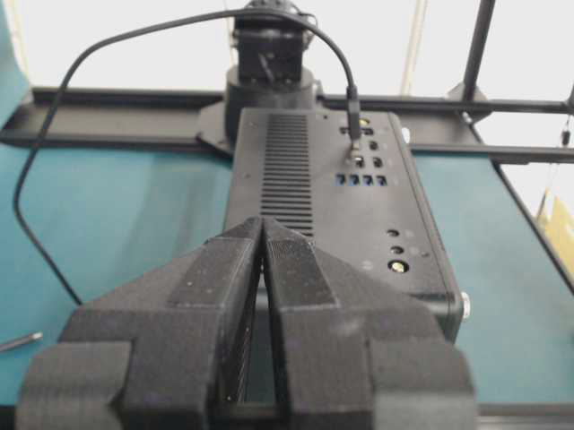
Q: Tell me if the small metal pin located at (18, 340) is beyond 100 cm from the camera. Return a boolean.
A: False
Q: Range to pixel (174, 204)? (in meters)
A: About 0.634 m
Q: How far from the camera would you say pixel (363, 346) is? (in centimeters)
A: About 6.1 cm
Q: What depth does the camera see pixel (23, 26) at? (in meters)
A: About 0.983 m
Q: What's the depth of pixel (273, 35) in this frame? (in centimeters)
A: About 64.0 cm
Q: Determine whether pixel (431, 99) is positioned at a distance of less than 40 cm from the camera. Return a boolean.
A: False
